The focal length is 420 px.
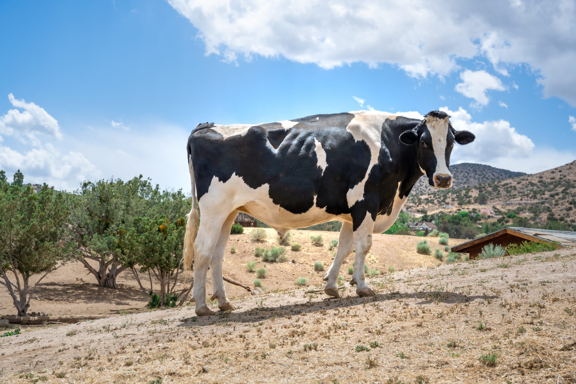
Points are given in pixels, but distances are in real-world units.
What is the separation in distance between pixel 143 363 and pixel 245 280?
20351 millimetres

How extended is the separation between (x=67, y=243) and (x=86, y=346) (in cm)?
1525

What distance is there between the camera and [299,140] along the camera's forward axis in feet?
24.0

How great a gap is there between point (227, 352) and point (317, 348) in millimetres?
1016

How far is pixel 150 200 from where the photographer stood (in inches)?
1027

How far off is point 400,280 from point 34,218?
13.4 metres

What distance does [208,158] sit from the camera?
7.34 m

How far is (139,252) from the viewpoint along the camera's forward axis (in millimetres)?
17516

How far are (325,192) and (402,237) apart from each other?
32205 millimetres

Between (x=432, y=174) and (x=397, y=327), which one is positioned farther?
(x=432, y=174)

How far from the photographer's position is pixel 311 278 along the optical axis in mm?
25797

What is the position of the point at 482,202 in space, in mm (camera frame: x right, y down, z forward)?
(34797, 1887, 75625)

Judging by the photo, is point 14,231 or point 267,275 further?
point 267,275

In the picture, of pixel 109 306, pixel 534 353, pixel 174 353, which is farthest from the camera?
pixel 109 306

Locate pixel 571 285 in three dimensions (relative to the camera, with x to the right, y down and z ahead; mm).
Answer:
(4263, 1402, 6379)

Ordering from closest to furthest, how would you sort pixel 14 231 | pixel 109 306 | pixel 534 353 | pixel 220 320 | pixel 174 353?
pixel 534 353
pixel 174 353
pixel 220 320
pixel 14 231
pixel 109 306

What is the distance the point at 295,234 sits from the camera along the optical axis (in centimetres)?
3634

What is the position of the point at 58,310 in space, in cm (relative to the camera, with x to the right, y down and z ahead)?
(-995, 515, 1839)

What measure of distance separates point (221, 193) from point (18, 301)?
1385 cm

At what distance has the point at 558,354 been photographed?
13.1 feet

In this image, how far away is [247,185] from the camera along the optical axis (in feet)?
23.5

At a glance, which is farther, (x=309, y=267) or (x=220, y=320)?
(x=309, y=267)

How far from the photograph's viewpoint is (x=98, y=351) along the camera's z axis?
5.63m
